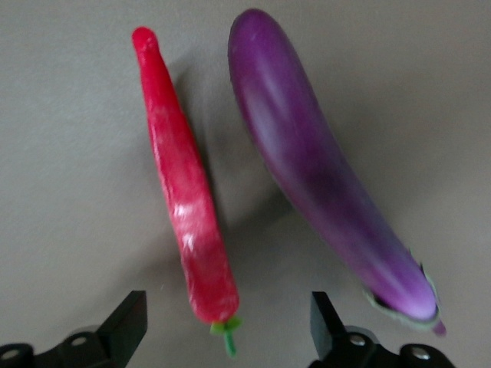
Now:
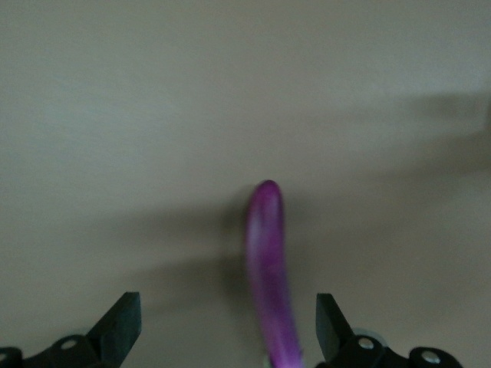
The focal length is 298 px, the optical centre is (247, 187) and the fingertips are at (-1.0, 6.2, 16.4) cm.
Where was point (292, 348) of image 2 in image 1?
[407, 269]
